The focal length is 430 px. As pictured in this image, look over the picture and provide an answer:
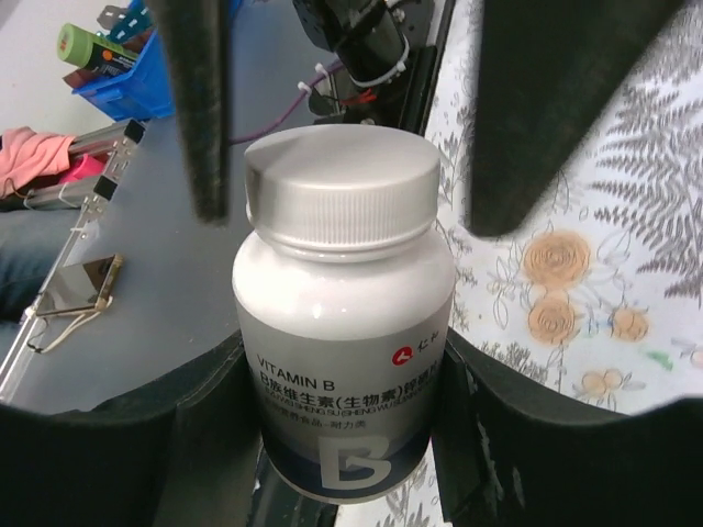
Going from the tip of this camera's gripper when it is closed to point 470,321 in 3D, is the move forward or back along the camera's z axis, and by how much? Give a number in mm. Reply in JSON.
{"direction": "forward", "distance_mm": 135}

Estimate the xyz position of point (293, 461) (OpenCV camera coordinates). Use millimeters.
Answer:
(-14, 48, 106)

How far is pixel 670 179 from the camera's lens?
25.8cm

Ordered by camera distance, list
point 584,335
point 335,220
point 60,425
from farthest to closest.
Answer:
point 584,335 → point 335,220 → point 60,425

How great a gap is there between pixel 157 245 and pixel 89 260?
15.6cm

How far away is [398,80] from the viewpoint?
0.415 metres

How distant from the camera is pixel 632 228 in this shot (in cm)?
25.8

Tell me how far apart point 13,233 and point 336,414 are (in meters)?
0.933

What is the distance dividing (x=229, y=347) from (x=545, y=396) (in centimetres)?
7.4

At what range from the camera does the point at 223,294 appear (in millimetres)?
425

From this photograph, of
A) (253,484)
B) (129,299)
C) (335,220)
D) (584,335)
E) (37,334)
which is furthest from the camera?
(37,334)

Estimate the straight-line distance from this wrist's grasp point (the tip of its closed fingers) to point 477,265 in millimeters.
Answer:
175

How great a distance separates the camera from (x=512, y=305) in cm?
27.5

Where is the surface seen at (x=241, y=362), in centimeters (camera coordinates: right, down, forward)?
(-2.7, 2.3, 10.3)

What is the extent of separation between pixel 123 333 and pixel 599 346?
46.9 centimetres

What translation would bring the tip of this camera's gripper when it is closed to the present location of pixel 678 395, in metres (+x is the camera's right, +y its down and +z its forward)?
(0.165, 0.045, 0.064)

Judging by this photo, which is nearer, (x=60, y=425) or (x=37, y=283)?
(x=60, y=425)

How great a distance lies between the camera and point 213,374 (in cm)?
9.1

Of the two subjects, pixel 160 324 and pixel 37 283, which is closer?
pixel 160 324

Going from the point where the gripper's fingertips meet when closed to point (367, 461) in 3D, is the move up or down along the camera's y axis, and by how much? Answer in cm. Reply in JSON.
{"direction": "down", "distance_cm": 2.6}

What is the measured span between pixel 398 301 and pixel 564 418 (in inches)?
1.31

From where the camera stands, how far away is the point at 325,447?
9.8 centimetres

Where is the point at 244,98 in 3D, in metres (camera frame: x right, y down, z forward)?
(-0.144, -0.228, 0.575)

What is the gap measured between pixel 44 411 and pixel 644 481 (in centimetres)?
62.1

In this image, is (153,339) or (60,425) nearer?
(60,425)

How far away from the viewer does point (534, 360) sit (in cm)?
25.4

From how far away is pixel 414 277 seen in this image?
8.4 centimetres
